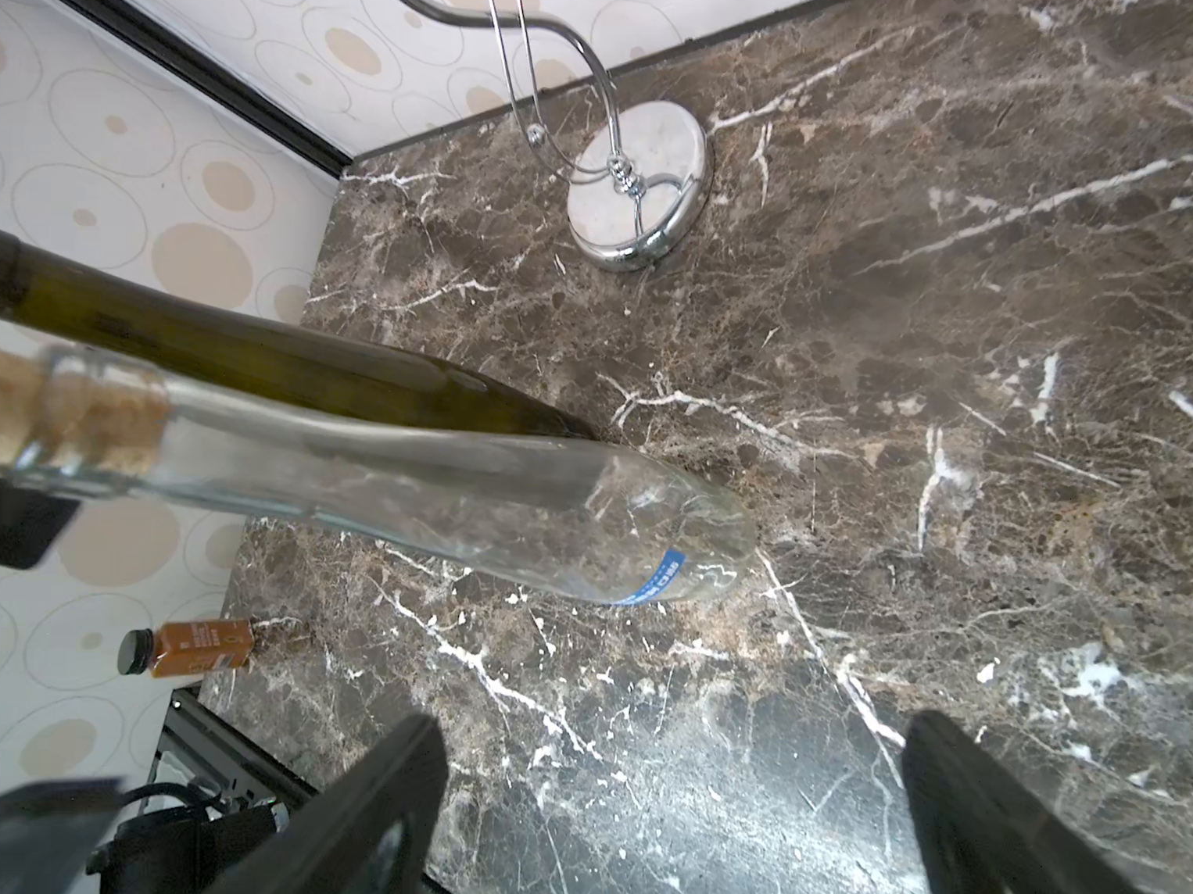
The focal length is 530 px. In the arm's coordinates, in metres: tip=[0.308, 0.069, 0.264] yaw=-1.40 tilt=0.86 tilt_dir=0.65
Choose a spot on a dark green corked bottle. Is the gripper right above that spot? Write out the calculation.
Dark green corked bottle: pixel (250, 354)
Where the gripper would land: (879, 645)
Offset right in the picture ~ -0.225 m
Offset up in the picture ~ 0.121 m
Picture right, in the arm's axes = (cos(yaw), sin(yaw)) = (cos(-1.40), sin(-1.40)) = (0.170, -0.985)
Picture up, in the arm's axes = (-sin(yaw), cos(yaw)) = (0.985, 0.170)
Move = offset right * picture right + offset up * picture up = -0.225 * (0.170, -0.985) + 0.121 * (0.985, 0.170) = (0.081, 0.242) m
Target = tip + move = (0.308, 0.069) + (0.081, 0.242) = (0.389, 0.311) m
Distance to move = sqrt(0.081**2 + 0.242**2) = 0.255 m
Lined up (within 0.02 m)? 0.255 >= 0.02, so no
